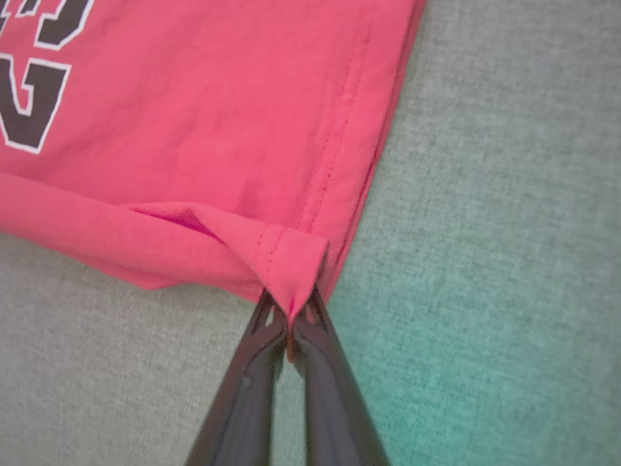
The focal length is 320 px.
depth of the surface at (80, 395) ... 12.8 cm.
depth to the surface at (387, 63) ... 11.0 cm.
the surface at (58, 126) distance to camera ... 13.8 cm.
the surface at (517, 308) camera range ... 10.1 cm.
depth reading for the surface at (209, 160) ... 12.4 cm.
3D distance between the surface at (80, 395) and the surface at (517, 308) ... 17.7 cm.
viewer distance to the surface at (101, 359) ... 12.6 cm.
